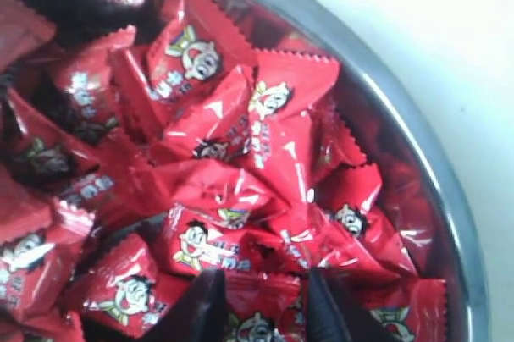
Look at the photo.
(1) State the lateral offset of the red candy located at (38, 260) with respect to the gripper tips. I need it in inches.
Solution: left by 2.4 inches
(2) Please tell me how far I should go up or down in the gripper frame to center on the red candy located at (38, 260). I need it in inches.
Solution: up by 0.6 inches
